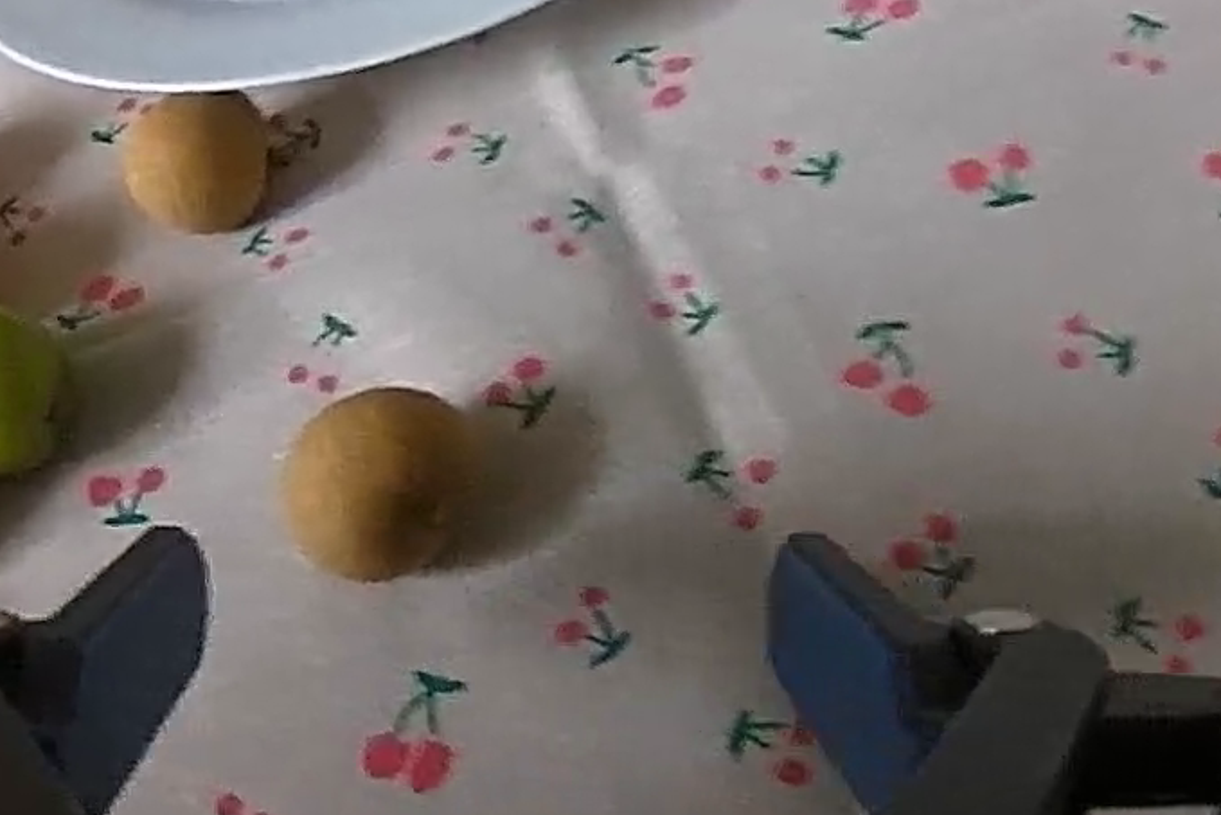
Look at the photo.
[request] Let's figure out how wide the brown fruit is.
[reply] about 26 millimetres
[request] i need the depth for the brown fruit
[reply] about 181 millimetres
